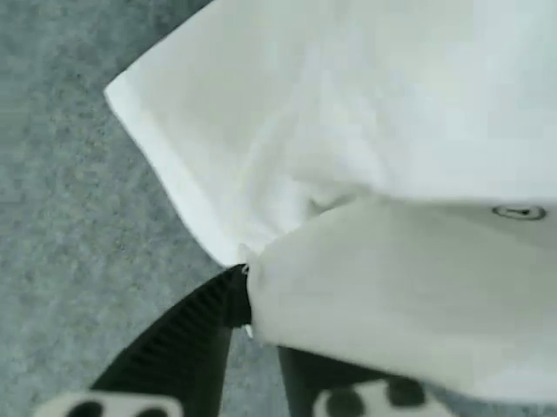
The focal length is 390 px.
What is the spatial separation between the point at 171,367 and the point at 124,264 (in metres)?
0.126

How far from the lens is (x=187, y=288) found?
205mm

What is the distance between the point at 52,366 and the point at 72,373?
12 millimetres

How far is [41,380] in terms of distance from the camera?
23.0 cm

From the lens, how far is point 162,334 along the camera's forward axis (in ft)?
0.319

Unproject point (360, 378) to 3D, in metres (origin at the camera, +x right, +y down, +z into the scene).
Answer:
(0.019, 0.037, 0.085)

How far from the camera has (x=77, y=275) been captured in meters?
0.206

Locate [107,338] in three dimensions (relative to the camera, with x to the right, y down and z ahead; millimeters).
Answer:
(-90, 73, 218)

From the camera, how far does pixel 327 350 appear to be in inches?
3.81

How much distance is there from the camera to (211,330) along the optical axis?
102 mm

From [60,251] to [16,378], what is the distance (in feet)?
0.301

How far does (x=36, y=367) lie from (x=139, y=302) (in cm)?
7.9

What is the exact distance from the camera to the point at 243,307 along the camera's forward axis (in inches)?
4.73

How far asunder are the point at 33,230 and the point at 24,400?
0.365ft

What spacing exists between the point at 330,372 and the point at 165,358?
0.037m

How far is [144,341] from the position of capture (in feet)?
0.309

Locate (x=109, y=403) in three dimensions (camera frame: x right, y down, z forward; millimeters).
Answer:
(-30, 36, 73)

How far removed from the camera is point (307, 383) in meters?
0.086
